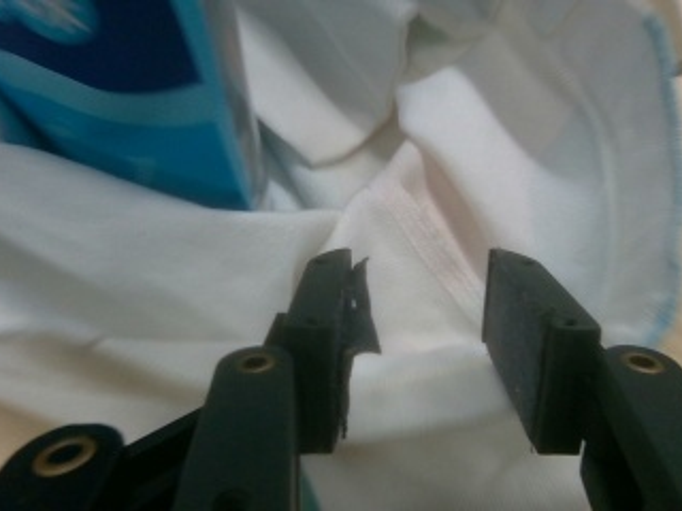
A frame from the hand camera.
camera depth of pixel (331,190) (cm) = 19.8
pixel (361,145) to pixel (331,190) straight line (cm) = 2.8
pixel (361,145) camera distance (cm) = 21.0
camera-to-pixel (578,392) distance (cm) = 7.2
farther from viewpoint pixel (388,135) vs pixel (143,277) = pixel (388,135)
